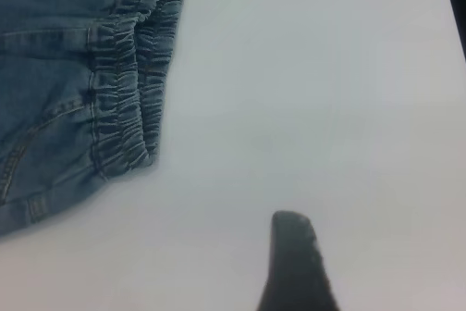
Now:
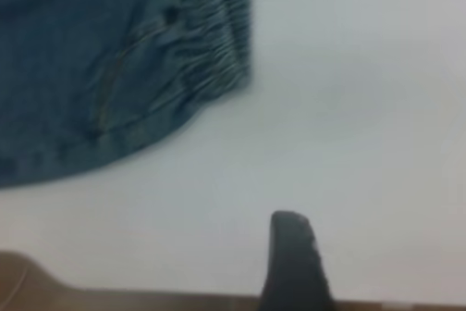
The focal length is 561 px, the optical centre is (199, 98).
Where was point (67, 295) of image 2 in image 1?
out of view
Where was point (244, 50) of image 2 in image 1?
[153, 131]
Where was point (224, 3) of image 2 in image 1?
[140, 88]
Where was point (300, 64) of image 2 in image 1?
[204, 145]
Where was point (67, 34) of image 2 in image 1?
out of view
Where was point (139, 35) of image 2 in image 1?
[54, 112]
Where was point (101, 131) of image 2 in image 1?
[2, 202]
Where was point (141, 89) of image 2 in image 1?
[50, 162]
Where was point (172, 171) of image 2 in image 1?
[71, 244]
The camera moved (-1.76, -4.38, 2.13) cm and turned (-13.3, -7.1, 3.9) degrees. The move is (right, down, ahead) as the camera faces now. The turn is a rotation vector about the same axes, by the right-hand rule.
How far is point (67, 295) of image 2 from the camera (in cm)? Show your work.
Same point in image 1: out of view, so can't triangulate
Estimated depth ≈ 42.3 cm
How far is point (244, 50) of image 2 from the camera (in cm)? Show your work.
Same point in image 1: (153, 131)
Lens distortion: small
With the camera's turn undone = (153, 131) rotated by (13.3, 7.1, -3.9) degrees = (221, 0)
Shift in y = 0 - 50 = -50 px
Pixels from centre = 0 - 98 = -98 px
Depth = (focal length * move down - pixels from centre * move ahead) / shift = (561 * (-4.38) - (-98) * 2.13) / (-50) = (-2457.18 - (-208.74)) / (-50) = -2248.44 / (-50) = 45.0 cm
